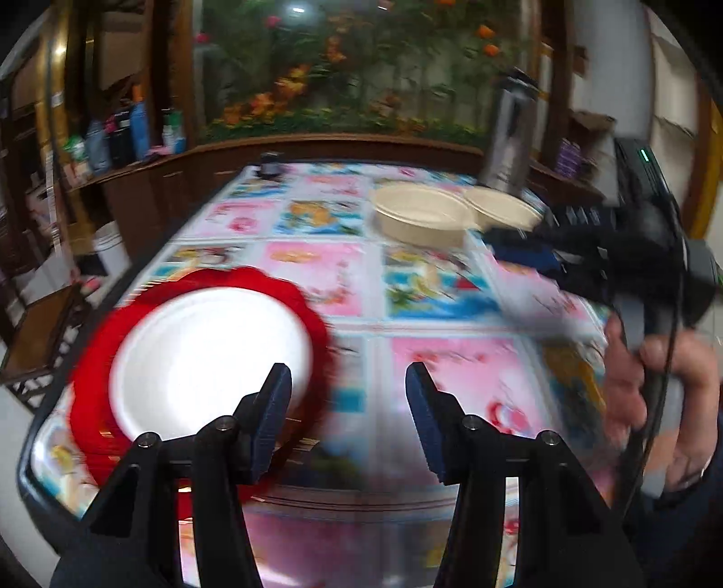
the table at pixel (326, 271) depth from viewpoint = 30 centimeters.
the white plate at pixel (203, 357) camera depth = 18 centimeters.
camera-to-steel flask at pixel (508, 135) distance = 44 centimeters.
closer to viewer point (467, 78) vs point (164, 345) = Point (164, 345).
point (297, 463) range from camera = 15 centimeters.
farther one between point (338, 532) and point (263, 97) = Point (263, 97).
